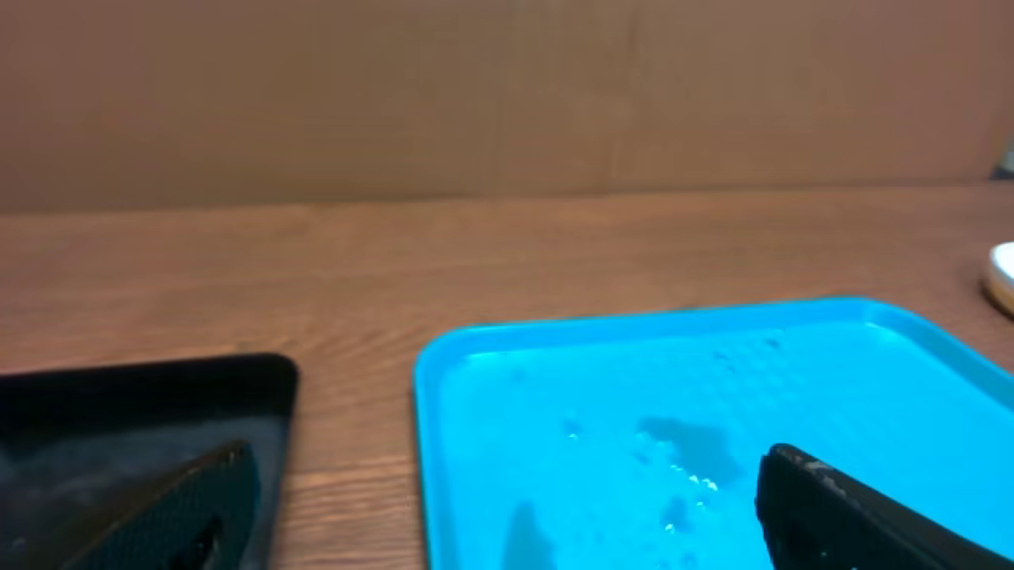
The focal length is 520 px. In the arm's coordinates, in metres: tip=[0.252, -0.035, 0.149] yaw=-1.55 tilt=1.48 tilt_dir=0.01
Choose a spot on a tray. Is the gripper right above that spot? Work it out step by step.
Tray: pixel (604, 421)
Going straight down, the gripper lands: below the picture
Error right in the picture ≈ 0.070 m
Error up in the picture ≈ 0.164 m
Picture right, in the arm's axes = (cos(yaw), sin(yaw)) = (cos(-1.55), sin(-1.55)) = (0.021, -1.000)
Picture up, in the arm's axes = (-sin(yaw), cos(yaw)) = (1.000, 0.021)
Move = error right * picture right + error up * picture up = 0.070 * (0.021, -1.000) + 0.164 * (1.000, 0.021) = (0.165, -0.067) m
New position = tip + move = (0.252, -0.035) + (0.165, -0.067) = (0.417, -0.102) m
Distance to move = sqrt(0.165^2 + (-0.067)^2) = 0.178 m
Lined up (within 0.02 m)? 0.178 >= 0.02, so no
